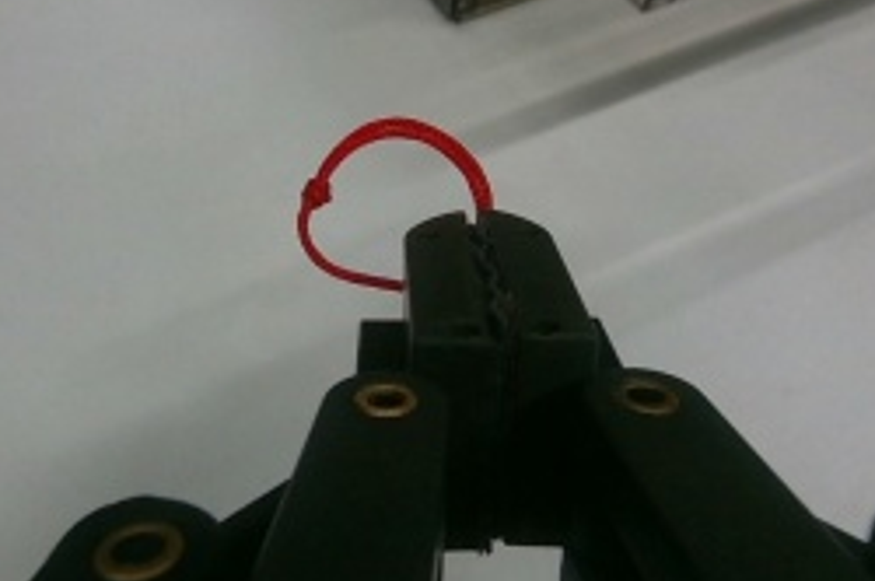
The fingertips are 3.0 in off the table.
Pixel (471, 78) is 0.0 in above the table.
